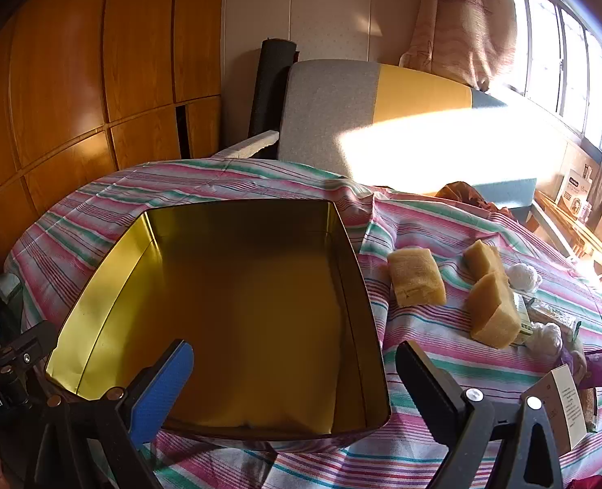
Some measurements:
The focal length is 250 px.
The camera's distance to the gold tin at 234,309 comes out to 0.246 meters.
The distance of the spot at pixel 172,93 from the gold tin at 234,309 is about 1.150 meters.
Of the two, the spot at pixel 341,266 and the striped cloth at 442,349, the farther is the spot at pixel 341,266.
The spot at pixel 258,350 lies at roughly 0.210 meters from the camera.
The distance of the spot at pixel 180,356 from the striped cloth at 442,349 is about 0.236 meters.
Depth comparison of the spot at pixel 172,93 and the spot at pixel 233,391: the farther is the spot at pixel 172,93.
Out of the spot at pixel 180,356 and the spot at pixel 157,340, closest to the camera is the spot at pixel 180,356.
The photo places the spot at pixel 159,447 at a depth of 0.121 meters.
